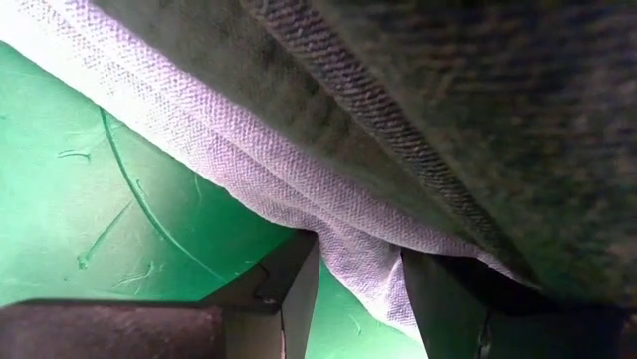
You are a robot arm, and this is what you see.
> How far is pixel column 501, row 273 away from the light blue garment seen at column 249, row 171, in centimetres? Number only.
6.6
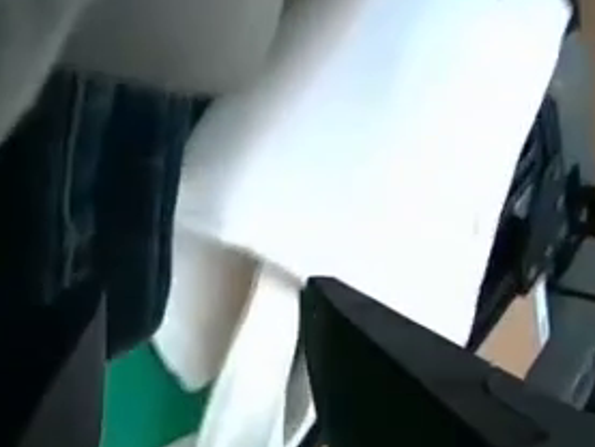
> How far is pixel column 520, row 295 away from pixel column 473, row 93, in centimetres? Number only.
18.0
